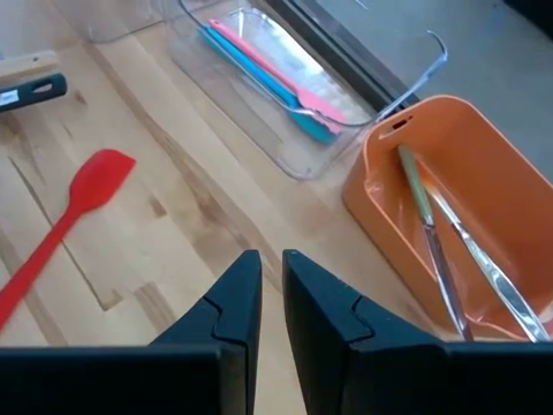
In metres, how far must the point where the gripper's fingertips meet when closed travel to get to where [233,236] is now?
0.23

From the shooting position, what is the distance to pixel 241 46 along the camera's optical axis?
0.43 m

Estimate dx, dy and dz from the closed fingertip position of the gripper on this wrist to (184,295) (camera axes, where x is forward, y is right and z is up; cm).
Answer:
(19.4, -7.6, -5.5)

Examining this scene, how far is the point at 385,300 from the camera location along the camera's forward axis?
34.8cm

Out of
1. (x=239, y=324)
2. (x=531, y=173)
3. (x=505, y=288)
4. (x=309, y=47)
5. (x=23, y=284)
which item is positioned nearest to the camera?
(x=239, y=324)

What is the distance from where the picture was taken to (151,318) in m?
0.29

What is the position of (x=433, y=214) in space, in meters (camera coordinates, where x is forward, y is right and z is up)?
(0.366, 0.147, -0.007)

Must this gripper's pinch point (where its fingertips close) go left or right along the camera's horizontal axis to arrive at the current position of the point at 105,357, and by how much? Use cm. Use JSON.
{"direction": "left", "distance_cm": 1.6}

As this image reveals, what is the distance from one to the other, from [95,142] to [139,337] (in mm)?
186

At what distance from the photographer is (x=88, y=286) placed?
11.28 inches

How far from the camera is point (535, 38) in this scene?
2228mm

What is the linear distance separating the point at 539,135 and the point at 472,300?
6.300 ft

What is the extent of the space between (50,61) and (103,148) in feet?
0.30

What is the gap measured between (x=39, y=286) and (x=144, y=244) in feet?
0.28

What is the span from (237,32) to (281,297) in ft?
1.05

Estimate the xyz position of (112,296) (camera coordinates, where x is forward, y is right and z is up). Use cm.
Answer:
(28.8, -13.1, -7.1)

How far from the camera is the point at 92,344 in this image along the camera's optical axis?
270mm

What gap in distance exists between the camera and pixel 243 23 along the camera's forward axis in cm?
46.2

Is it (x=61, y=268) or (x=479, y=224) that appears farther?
(x=479, y=224)

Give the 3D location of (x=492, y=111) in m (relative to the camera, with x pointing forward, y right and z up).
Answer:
(1.879, 1.030, 0.461)

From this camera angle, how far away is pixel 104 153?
1.104 feet

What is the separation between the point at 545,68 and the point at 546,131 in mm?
467

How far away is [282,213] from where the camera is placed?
1.181 feet

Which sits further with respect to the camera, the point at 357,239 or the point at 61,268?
the point at 357,239

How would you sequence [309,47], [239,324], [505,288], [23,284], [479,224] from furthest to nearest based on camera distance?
[309,47], [479,224], [505,288], [23,284], [239,324]

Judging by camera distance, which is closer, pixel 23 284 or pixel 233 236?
pixel 23 284

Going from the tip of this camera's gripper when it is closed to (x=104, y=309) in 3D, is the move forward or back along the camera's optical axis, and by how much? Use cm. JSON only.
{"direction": "forward", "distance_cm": 17.3}
